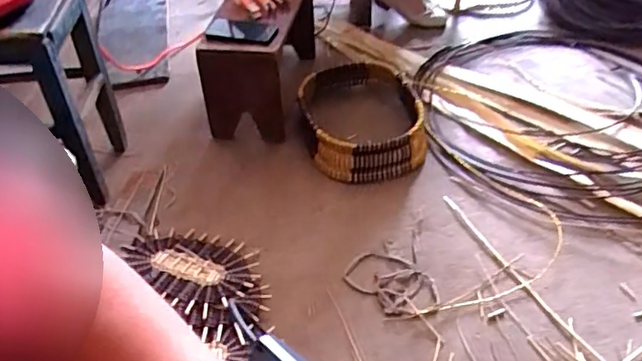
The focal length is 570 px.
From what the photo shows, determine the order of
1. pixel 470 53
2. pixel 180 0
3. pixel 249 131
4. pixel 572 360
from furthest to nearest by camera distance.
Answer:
pixel 180 0
pixel 470 53
pixel 249 131
pixel 572 360

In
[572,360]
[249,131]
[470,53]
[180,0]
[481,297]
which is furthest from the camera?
[180,0]

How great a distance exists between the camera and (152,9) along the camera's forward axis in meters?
2.038

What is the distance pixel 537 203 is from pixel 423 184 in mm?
247

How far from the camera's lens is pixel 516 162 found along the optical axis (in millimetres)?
1382

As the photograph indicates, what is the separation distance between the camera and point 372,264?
1160mm

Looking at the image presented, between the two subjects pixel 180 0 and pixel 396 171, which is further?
pixel 180 0

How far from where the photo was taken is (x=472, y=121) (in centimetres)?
150.0

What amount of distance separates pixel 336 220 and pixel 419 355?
0.350m

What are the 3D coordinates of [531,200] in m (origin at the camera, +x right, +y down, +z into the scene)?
(0.459, 0.048, 1.292)

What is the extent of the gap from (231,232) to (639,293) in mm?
813

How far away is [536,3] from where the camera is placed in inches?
77.50

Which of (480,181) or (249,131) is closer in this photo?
(480,181)

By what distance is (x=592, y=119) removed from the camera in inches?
58.42

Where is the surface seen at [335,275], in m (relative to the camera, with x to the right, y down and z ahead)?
(0.027, 0.194, 1.142)

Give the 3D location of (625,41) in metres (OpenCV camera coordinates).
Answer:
(0.902, -0.407, 1.817)

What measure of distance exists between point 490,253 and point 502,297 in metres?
0.106

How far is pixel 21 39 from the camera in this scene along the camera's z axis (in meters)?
1.058

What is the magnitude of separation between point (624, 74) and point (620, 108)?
7.06 inches

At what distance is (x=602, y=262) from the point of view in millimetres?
1166

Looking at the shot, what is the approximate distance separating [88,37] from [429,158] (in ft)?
2.765

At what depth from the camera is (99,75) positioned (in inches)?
54.14
